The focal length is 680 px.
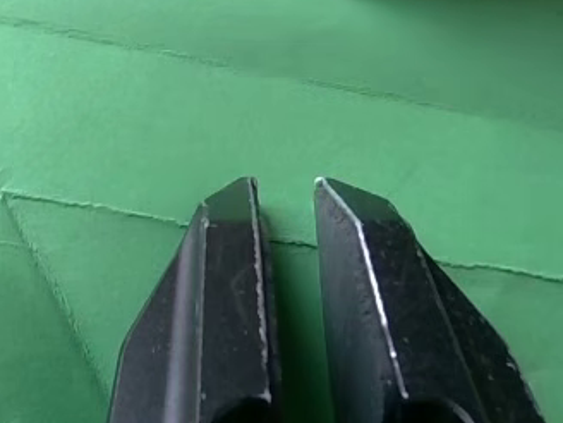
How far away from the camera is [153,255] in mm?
93

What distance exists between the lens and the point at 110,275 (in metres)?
0.090

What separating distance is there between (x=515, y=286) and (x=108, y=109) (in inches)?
2.71

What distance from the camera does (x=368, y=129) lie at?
0.116m

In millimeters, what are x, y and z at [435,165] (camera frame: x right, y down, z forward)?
(25, -8, 113)

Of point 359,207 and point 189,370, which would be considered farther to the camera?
point 359,207

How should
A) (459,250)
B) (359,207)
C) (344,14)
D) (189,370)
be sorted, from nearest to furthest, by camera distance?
(189,370) < (359,207) < (459,250) < (344,14)

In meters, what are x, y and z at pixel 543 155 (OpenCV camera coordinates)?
(0.046, -0.010, 0.121)

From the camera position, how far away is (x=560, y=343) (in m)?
0.102

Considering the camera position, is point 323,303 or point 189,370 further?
point 323,303

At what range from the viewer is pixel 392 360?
0.210 ft

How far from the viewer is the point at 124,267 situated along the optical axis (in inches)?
3.61

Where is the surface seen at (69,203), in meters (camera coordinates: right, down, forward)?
(-0.031, -0.001, 0.096)

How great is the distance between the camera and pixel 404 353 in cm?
6.5

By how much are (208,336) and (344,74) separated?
71mm

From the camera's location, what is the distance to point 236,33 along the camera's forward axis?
12.3cm

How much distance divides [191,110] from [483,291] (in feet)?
0.176

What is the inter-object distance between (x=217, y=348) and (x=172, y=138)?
0.051 metres

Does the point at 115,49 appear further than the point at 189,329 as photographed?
Yes

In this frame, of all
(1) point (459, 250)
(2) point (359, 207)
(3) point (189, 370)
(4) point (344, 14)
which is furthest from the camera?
(4) point (344, 14)

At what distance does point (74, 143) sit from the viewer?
0.102 meters

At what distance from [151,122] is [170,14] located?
26 mm

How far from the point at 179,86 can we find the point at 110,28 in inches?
0.67
